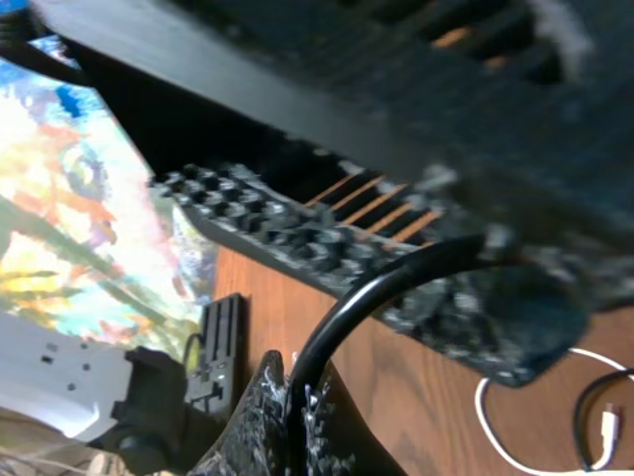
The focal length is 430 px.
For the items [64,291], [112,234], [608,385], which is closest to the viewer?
[608,385]

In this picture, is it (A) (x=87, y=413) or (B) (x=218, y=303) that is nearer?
(A) (x=87, y=413)

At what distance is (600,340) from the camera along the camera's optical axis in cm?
36.5

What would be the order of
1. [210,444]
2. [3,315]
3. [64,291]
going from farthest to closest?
[64,291] → [210,444] → [3,315]

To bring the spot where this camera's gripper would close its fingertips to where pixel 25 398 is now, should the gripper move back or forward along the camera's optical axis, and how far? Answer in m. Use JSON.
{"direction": "forward", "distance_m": 0.190}

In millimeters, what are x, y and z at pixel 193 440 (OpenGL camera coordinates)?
(-114, -187, -386)

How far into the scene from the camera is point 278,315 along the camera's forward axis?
21.50 inches

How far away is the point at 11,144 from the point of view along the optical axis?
776 millimetres

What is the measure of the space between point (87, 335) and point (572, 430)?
1.235 m

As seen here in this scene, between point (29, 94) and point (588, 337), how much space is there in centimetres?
88.0

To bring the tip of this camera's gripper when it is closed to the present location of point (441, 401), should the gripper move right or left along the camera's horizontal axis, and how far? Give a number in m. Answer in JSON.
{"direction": "right", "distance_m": 0.118}

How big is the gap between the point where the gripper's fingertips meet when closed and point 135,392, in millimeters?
296

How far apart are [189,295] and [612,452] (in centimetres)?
99.1

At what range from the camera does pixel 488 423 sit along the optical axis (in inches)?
14.24

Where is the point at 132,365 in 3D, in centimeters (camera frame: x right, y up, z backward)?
(-15.3, -10.6, -34.4)

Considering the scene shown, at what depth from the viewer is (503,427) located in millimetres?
356

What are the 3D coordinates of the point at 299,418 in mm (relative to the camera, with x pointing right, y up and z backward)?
(-3, -28, -66)

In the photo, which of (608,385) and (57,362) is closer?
(57,362)

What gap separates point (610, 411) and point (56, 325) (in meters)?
1.272

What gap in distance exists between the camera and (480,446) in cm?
35.5

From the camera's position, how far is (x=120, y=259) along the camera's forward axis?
1019mm

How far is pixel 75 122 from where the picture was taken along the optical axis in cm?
76.3

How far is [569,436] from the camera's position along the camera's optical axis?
13.09 inches

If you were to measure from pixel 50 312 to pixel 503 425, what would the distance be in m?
1.170

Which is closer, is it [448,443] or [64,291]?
[448,443]

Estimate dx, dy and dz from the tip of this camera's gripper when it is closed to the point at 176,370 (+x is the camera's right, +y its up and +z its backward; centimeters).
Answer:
(-11.9, -8.5, -28.1)

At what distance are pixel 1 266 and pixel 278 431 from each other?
120.4 cm
